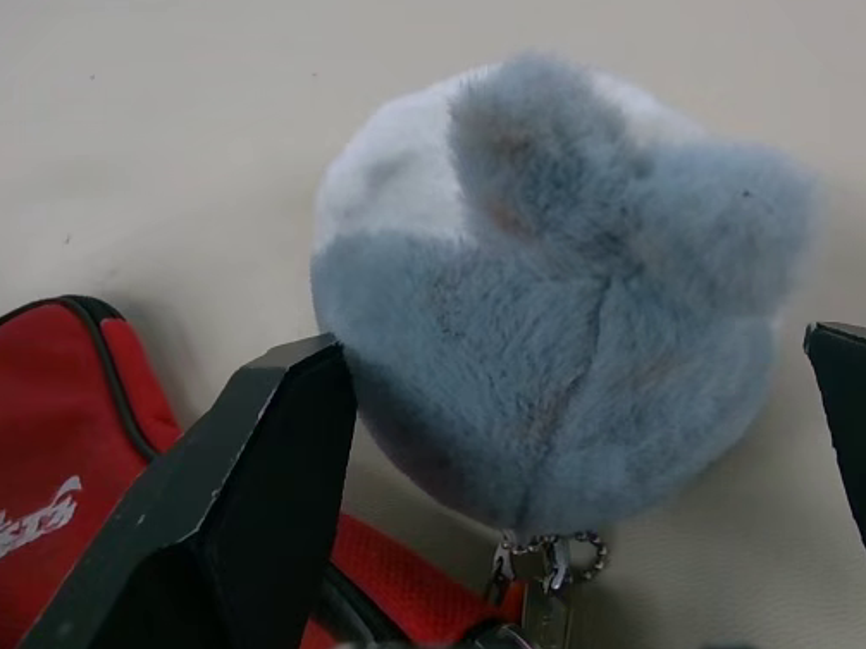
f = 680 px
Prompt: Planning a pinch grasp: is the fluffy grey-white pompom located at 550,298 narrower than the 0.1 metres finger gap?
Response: Yes

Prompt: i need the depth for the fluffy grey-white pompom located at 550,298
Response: About 0.08 metres

